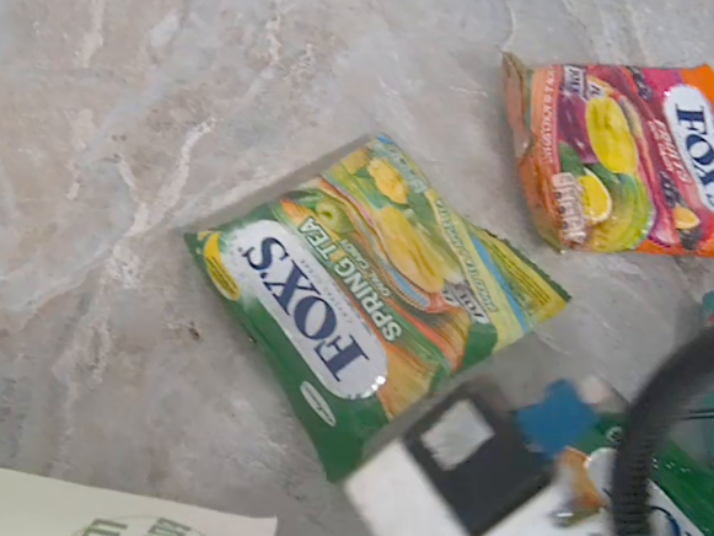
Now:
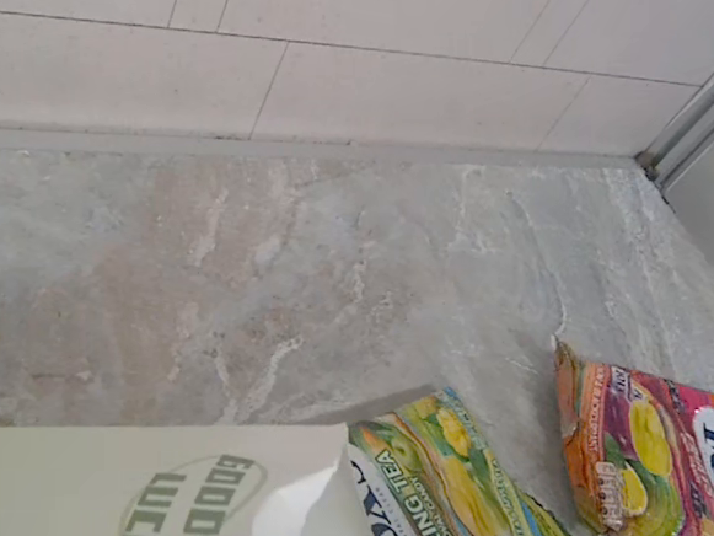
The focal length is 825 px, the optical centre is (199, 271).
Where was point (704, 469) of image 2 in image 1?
[677, 154]
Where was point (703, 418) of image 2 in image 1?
[675, 99]
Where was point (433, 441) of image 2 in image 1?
[364, 196]
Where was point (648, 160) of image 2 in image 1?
out of view
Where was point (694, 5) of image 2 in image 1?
out of view
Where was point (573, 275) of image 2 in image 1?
out of view
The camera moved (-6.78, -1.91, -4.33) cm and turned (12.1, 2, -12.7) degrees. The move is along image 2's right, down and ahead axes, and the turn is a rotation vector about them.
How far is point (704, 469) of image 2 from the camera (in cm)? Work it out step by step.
Match in image 1: (677, 154)
Lens distortion: small, but non-square pixels can throw off triangulation
Estimated depth ≈ 54.4 cm
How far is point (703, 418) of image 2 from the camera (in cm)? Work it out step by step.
Match in image 1: (675, 99)
Lens distortion: small, but non-square pixels can throw off triangulation
Estimated depth ≈ 57.3 cm
